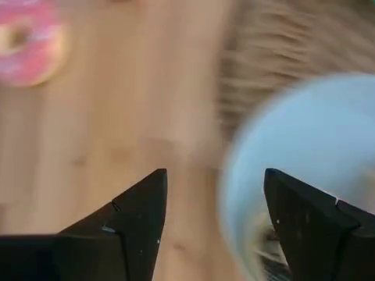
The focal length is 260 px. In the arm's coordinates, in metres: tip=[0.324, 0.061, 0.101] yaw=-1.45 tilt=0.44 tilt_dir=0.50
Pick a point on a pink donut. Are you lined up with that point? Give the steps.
Pink donut: at (19, 48)
Spot straight below the gripper: (230, 168)
Gap right in the picture ≈ -0.205 m
Gap up in the picture ≈ 0.115 m
Picture right, in the arm's axes = (cos(yaw), sin(yaw)) = (cos(-1.45), sin(-1.45)) = (0.121, -0.993)
Picture up, in the arm's axes = (-sin(yaw), cos(yaw)) = (0.993, 0.121)
Move = gap right × picture right + gap up × picture up = -0.205 × (0.121, -0.993) + 0.115 × (0.993, 0.121) = (0.089, 0.217) m
Target = tip + move = (0.324, 0.061) + (0.089, 0.217) = (0.413, 0.278) m
Distance to move = √(0.089² + 0.217²) = 0.235 m
Lined up (within 0.02 m)? 0.235 ≥ 0.02, so no
